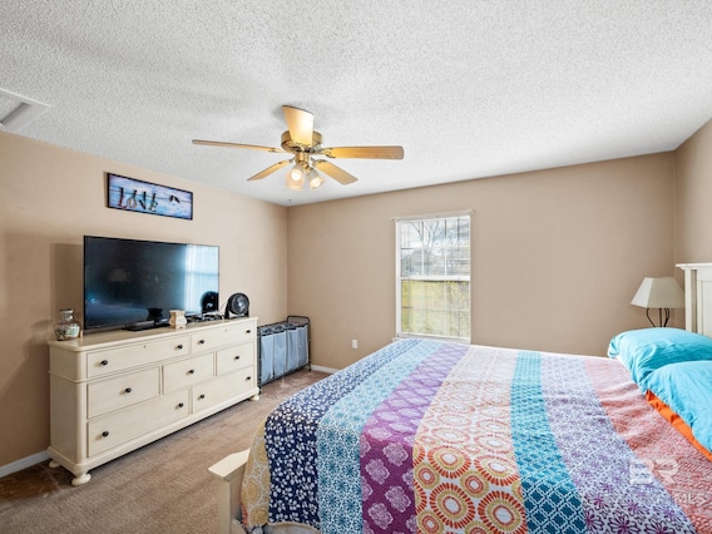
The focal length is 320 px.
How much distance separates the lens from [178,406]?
275cm

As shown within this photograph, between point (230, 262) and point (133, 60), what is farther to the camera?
point (230, 262)

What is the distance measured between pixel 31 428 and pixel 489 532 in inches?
124

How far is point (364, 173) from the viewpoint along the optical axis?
11.2 ft

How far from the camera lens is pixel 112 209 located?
2.87m

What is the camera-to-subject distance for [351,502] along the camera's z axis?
4.17ft

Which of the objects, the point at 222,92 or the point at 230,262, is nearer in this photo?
the point at 222,92

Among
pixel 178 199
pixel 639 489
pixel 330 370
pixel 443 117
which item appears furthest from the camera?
pixel 330 370

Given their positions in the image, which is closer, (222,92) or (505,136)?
(222,92)

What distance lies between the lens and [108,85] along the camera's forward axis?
1738 millimetres

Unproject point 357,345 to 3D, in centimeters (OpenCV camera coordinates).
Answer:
(1, 106, 439)

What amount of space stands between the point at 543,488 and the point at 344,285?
357 centimetres

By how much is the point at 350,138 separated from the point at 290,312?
3.14 meters

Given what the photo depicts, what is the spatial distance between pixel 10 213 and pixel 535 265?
4.55 m

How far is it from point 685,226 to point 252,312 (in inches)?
176

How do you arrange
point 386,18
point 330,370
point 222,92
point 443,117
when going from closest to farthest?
point 386,18, point 222,92, point 443,117, point 330,370

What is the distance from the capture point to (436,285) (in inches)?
159

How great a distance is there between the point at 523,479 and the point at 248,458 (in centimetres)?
113

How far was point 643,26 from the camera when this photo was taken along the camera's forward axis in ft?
4.72

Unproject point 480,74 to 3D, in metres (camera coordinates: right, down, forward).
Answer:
(0.65, -1.01, 1.73)

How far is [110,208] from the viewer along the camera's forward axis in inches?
113

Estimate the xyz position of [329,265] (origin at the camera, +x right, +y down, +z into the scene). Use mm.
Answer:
(-395, -26, 4592)

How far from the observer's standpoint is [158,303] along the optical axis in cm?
296
